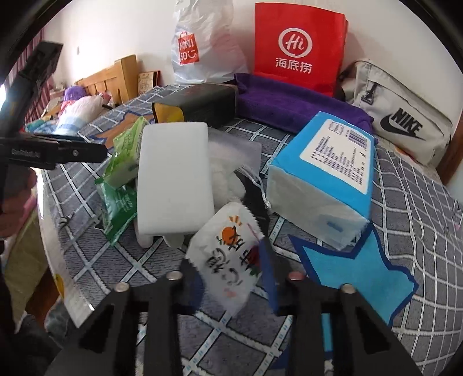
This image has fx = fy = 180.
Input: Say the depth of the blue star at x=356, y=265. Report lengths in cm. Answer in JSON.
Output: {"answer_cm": 13}
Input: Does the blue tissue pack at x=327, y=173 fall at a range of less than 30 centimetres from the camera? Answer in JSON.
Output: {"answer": true}
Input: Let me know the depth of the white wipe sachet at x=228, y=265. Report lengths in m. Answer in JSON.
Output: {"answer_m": 0.10}
